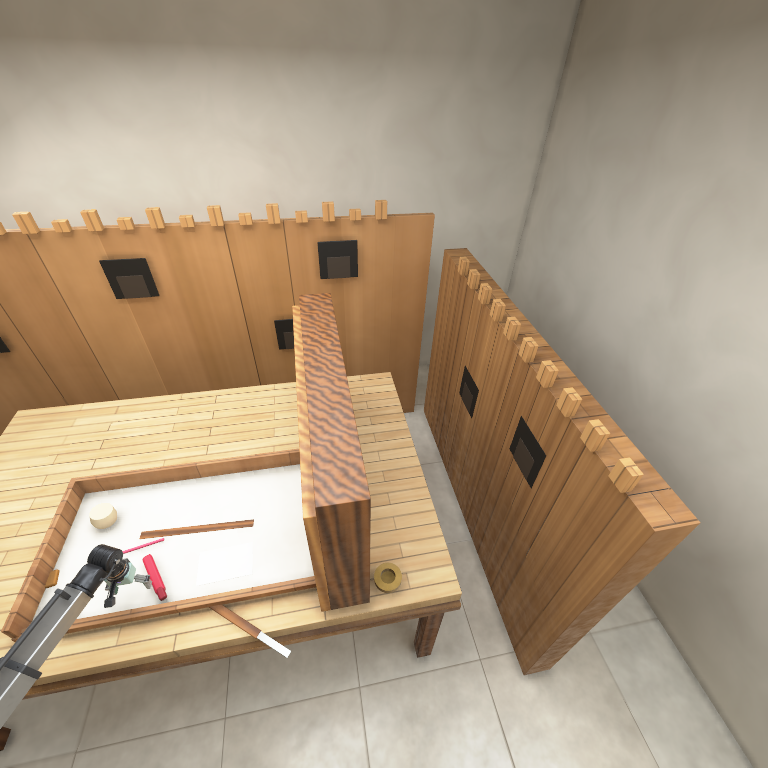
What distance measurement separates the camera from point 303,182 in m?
2.540

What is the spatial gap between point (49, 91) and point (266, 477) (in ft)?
7.343

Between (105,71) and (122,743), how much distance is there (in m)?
3.133

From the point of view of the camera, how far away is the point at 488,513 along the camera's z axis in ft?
7.070

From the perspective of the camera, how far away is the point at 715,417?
5.624ft

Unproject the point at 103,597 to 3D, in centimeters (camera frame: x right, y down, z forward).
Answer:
(-99.8, 75.9, 143.7)

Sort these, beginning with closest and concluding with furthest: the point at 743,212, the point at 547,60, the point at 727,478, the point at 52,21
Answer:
1. the point at 743,212
2. the point at 727,478
3. the point at 52,21
4. the point at 547,60

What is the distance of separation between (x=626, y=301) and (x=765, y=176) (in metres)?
0.757

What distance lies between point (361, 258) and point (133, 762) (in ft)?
8.373

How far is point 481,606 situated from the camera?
2169 mm

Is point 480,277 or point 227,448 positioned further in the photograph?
point 480,277

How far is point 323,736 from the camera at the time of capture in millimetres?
1754

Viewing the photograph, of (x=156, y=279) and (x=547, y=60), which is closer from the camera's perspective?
(x=156, y=279)

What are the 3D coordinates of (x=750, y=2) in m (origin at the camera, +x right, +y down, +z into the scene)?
(1.293, -1.346, 1.425)

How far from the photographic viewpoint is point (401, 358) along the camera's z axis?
9.432 feet

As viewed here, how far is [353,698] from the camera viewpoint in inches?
73.07

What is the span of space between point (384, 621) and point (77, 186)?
9.197ft

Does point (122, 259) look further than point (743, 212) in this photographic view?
Yes

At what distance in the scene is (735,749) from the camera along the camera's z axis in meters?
1.758

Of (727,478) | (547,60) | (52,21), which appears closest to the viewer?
(727,478)

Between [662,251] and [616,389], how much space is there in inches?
29.65

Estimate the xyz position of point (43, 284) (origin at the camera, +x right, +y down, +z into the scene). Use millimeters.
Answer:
(-1760, -514, 2089)

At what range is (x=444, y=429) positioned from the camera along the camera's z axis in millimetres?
2770
